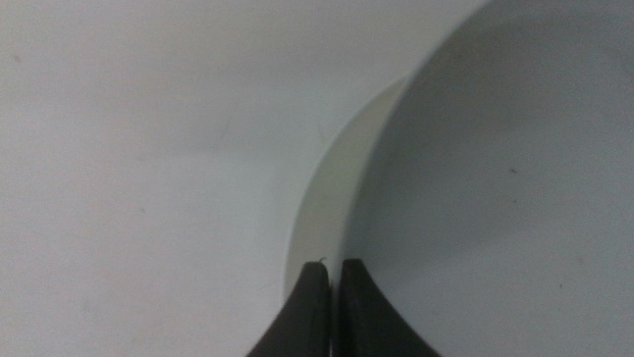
Depth estimate for point <238, 60>, please. Report lengths in cm. 18.3 cm
Give me the depth of point <102, 169>. Report lengths in cm. 16.7 cm
Let me know the depth of point <456, 299>. Report lengths in cm. 16.1 cm
Looking at this photo, what's the depth of point <58, 108>, in cm? 16.6 cm
Could you estimate how far point <57, 105> is from the camera, in cm? 16.6 cm
Guess how far point <129, 213> is from the lens. Report lengths in cm. 16.8 cm
Is the gap between the camera and point <93, 121> smaller than 30 cm? Yes
